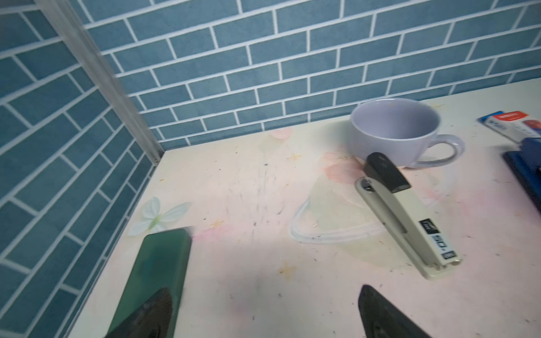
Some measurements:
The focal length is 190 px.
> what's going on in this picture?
a gripper is over a pale table with faint flower and butterfly designs, where a stapler, a light purple mug and a dark green case sit near a blue brick-patterned wall.
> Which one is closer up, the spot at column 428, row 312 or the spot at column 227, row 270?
the spot at column 428, row 312
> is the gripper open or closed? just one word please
open
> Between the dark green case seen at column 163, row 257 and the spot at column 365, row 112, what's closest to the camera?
the dark green case seen at column 163, row 257
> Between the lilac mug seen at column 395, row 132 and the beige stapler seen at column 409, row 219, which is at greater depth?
the lilac mug
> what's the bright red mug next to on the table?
the mug's light purple, next to a stapler
